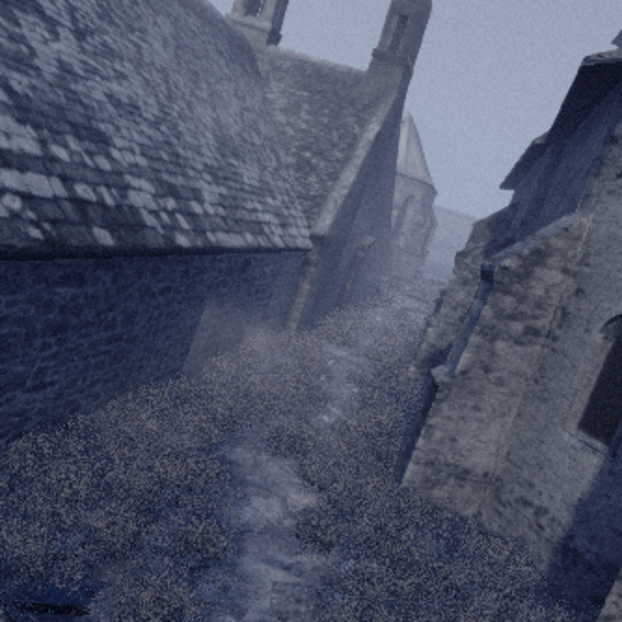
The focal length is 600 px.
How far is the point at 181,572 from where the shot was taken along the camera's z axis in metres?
5.83

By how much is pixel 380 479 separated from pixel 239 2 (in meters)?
20.7

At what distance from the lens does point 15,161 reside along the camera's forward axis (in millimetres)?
6793

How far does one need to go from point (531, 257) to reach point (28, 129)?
683 centimetres

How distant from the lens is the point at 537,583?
26.8 feet

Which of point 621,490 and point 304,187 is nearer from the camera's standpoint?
point 621,490

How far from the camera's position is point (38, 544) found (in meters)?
5.67

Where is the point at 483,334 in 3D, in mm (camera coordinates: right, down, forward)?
(2619, 360, 8821)

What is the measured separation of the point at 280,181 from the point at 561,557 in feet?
40.7

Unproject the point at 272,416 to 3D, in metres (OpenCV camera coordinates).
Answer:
(-0.67, 1.98, 11.11)

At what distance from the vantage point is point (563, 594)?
25.8ft

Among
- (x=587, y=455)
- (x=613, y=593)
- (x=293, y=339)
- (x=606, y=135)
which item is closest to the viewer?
(x=613, y=593)

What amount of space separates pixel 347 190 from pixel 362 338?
17.6ft

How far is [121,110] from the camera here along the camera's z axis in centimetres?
992

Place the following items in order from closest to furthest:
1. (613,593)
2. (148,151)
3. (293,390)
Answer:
1. (613,593)
2. (148,151)
3. (293,390)

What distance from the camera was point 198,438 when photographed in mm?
9146

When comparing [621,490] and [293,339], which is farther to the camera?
[293,339]

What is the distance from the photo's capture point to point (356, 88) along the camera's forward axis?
22.0 m

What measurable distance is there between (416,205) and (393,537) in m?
39.7

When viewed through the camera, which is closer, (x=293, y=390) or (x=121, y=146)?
(x=121, y=146)

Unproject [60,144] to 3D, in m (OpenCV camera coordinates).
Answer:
(-3.12, -2.08, 7.78)

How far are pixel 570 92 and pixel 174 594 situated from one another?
9.63 meters

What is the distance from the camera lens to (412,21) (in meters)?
21.4
